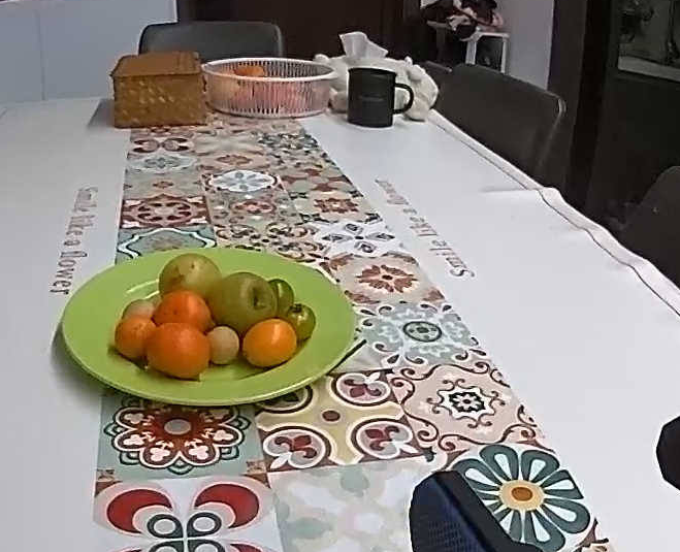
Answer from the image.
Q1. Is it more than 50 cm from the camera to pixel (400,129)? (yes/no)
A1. yes

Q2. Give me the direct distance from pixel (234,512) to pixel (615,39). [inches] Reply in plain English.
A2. Between pixel (234,512) and pixel (615,39), the distance is 85.3 in.

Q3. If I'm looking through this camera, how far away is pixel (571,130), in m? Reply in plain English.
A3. Measured from the camera, pixel (571,130) is 2.137 m away.

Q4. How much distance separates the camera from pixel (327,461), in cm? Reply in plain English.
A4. The depth of pixel (327,461) is 37.2 cm.

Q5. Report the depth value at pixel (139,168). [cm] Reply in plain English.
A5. Along the camera's viewing axis, pixel (139,168) is 82.6 cm out.

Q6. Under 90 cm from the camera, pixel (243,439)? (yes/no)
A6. yes

